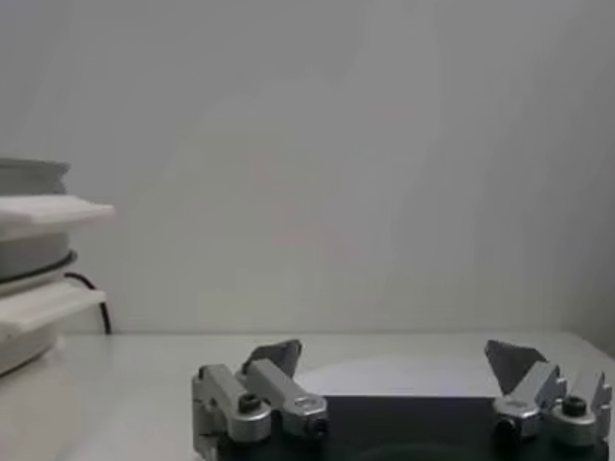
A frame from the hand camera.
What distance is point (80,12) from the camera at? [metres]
0.654 m
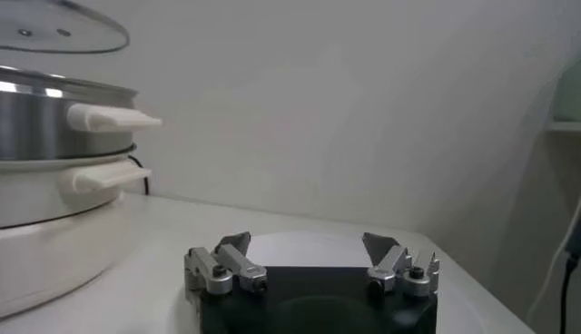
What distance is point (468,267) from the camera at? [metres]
0.701 m
